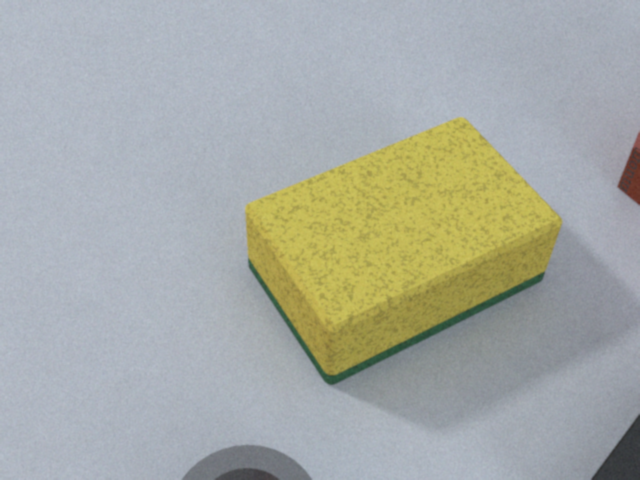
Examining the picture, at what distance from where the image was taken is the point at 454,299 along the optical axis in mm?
347

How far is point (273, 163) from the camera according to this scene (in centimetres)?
41.7

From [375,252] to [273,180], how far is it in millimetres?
89

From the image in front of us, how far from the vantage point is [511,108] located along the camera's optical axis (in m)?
0.443

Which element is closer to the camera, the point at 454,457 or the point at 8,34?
the point at 454,457

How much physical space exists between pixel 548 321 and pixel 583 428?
47 mm

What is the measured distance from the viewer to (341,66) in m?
0.459

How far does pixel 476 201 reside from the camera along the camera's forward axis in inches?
13.94

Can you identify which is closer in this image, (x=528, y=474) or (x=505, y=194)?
(x=528, y=474)

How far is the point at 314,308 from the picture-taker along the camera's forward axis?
1.061ft

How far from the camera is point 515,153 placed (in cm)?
42.4

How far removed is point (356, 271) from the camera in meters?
0.332

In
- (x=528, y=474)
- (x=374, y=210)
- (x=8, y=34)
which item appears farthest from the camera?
(x=8, y=34)

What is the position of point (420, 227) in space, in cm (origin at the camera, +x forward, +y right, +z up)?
(34.5, 3.7, 0.5)

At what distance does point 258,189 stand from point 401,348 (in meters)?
0.101

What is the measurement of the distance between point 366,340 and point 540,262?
8.0cm

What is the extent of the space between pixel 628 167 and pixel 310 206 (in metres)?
0.145

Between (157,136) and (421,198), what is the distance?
0.449ft

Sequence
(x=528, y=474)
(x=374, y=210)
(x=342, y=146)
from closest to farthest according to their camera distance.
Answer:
1. (x=528, y=474)
2. (x=374, y=210)
3. (x=342, y=146)

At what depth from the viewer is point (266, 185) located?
1.340 feet

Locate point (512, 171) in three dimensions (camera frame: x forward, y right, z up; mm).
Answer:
(364, 75, 27)

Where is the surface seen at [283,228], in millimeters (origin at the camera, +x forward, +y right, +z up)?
(344, -13, 4)
